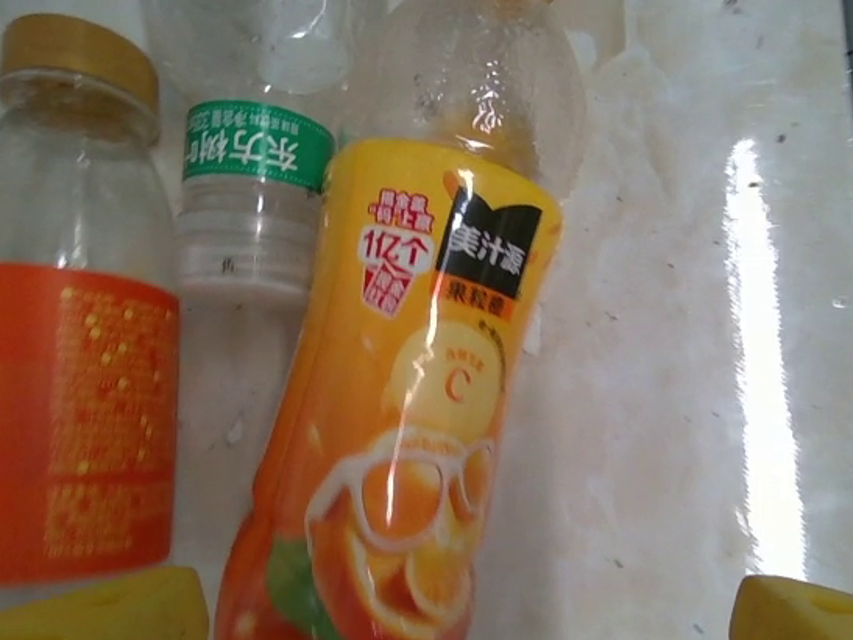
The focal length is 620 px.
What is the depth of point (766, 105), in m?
0.18
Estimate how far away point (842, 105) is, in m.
0.18
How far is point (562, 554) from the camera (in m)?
0.18
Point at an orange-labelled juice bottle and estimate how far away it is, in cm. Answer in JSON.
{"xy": [346, 601], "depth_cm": 12.8}
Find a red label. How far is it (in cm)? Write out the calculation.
Position in the image: (77, 347)
Opposite edges: (77, 272), (77, 576)
Size in the image = 576 - 272 = 304 px
Actual size ≈ 7.3 cm
Distance from the camera = focal length · actual size / size in the image = 620 · 7.3 / 304 = 14.9 cm
